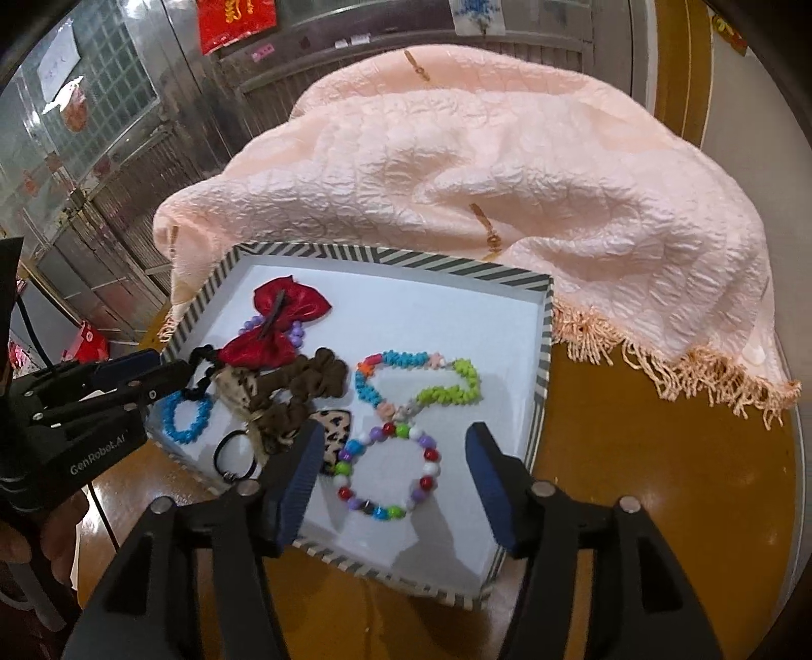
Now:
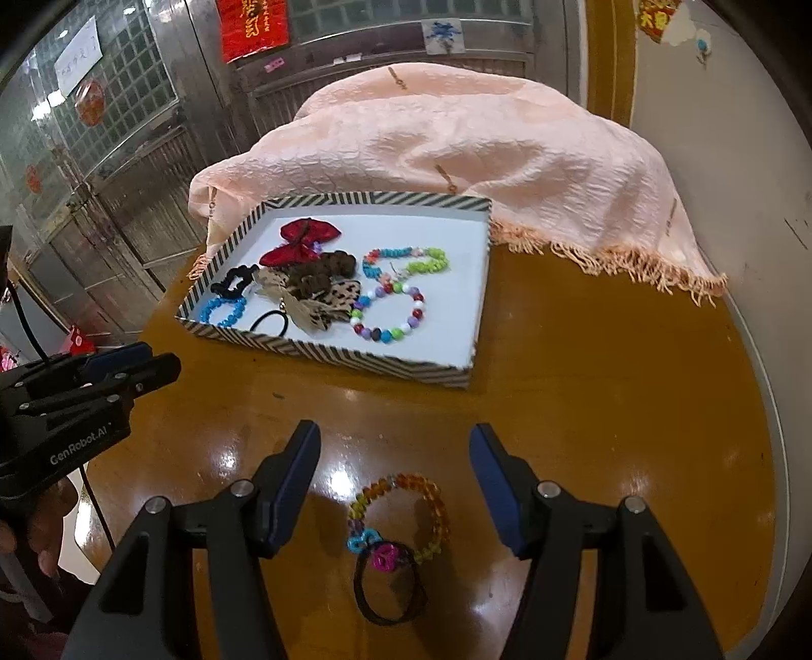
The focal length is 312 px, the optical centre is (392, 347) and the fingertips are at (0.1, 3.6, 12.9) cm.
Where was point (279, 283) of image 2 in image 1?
[243, 401]
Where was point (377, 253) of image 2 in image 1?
[378, 360]
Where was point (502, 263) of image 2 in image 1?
[556, 382]
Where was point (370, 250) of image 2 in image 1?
[367, 354]
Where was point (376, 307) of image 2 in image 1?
[370, 460]
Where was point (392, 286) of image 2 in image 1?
[394, 427]
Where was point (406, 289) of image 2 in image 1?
[414, 434]
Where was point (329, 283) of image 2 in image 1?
[306, 412]
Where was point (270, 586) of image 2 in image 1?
out of view
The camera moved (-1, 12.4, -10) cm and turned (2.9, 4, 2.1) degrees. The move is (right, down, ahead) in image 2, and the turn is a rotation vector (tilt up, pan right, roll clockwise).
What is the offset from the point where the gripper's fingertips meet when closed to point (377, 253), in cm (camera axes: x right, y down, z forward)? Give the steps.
Same point in image 1: (378, 360)
Lens distortion: small
Corrected for the turn = (378, 360) rotated by (-2.9, -4, -2.1) degrees = (357, 377)
Parallax in y = 377 - 253 = 124 px
Pixels from centre = 377 - 347 = 30 px
Depth = (focal length * move down - pixels from centre * move ahead) / parallax = (312 * 12.4 - 30 * (-10)) / 124 = (3868.8 - (-300)) / 124 = 4168.8 / 124 = 33.6 cm
Right of the camera ≈ -1.7 cm
Down from the camera ≈ -10.4 cm
From the fingertips = (right, down, depth) - fingertips = (-1.7, -10.4, 33.6) - (0.1, 3.6, 12.9) = (-1.8, -14.0, 20.7) cm
Between the fingers? no
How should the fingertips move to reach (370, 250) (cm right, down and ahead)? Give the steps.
Same point in image 1: (367, 354)
Lens distortion: small
Corrected for the turn = (367, 354) rotated by (-2.9, -4, -2.1) degrees = (345, 371)
Parallax in y = 371 - 250 = 121 px
Pixels from centre = 371 - 347 = 24 px
Depth = (focal length * move down - pixels from centre * move ahead) / parallax = (312 * 12.4 - 24 * (-10)) / 121 = (3868.8 - (-240)) / 121 = 4108.8 / 121 = 34.0 cm
Right of the camera ≈ -2.6 cm
Down from the camera ≈ -10.9 cm
From the fingertips = (right, down, depth) - fingertips = (-2.6, -10.9, 34.0) - (0.1, 3.6, 12.9) = (-2.7, -14.5, 21.1) cm
Between the fingers? no
